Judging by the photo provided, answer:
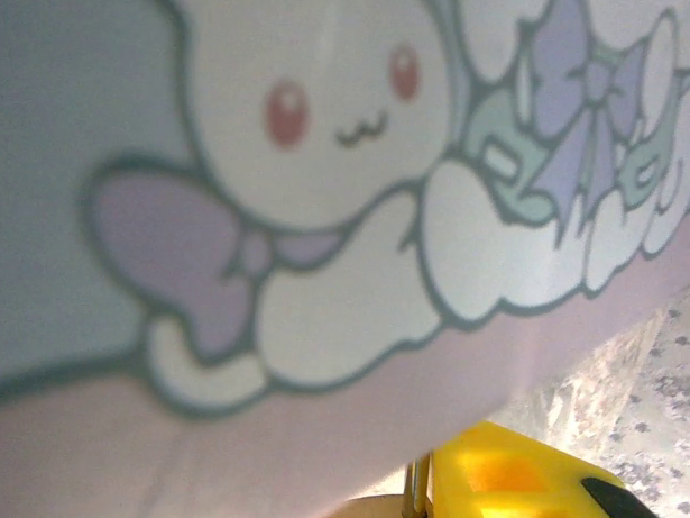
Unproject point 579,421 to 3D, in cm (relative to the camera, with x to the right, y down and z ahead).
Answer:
(19.5, 13.6, 36.1)

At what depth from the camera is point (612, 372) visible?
1.254 ft

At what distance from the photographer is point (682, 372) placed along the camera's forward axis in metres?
0.510

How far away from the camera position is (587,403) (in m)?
0.360

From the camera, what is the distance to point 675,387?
51.0cm

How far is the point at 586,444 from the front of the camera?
406 mm

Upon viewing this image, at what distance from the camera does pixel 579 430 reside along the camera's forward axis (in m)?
0.371

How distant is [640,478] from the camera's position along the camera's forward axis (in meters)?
0.508

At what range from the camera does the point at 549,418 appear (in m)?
0.301

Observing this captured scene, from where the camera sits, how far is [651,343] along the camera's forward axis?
456 mm
